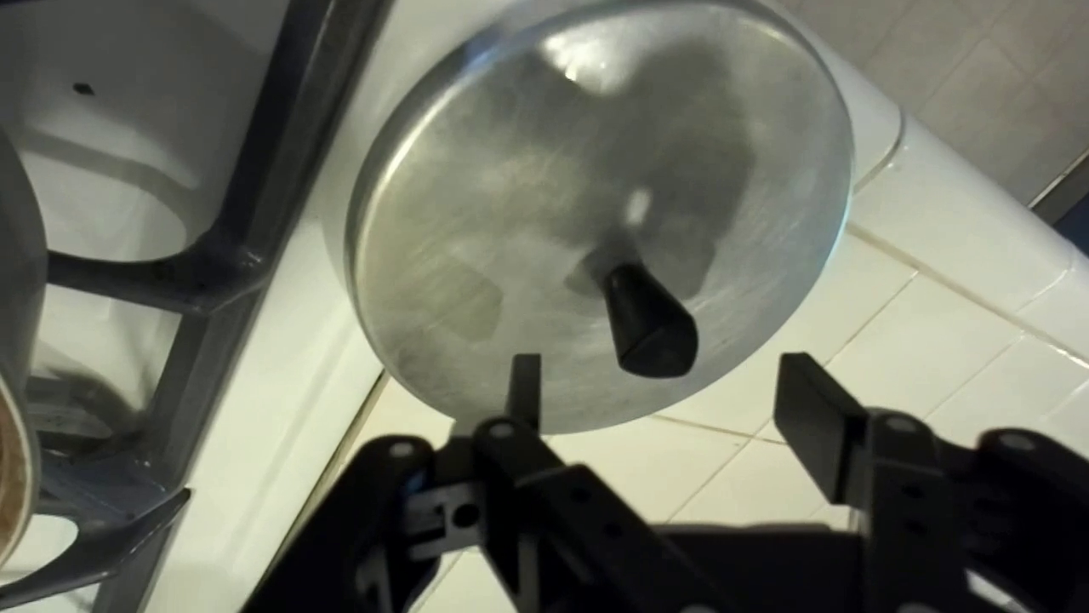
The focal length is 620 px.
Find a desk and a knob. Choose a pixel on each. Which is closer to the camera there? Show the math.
Desk: at (969, 340), depth ≈ 32.1 cm
Knob: at (650, 327), depth ≈ 16.5 cm
Compare the depths: 16.5 < 32.1
Answer: knob
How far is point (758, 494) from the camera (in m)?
0.377
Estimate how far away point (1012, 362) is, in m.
0.347
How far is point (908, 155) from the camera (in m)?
0.227
